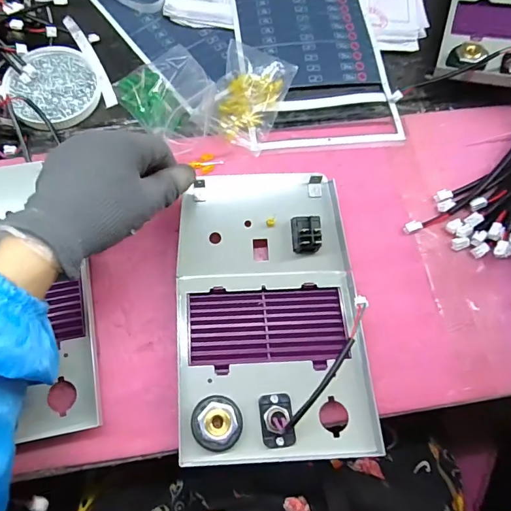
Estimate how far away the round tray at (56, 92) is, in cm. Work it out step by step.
Endpoints: (0, 91), (101, 91)
Real size ≈ 11.0 cm
Apparent size = 101 - 0 = 101 px
Focal length ≈ 420 px
Distance = focal length * real size / apparent size = 420 * 11.0 / 101 = 45.7 cm
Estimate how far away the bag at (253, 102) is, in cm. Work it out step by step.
Endpoints: (265, 52), (227, 140)
Real size ≈ 10.0 cm
Apparent size = sqrt((265 - 227)^2 + (140 - 52)^2) = 96 px
Distance = focal length * real size / apparent size = 420 * 10.0 / 96 = 43.8 cm
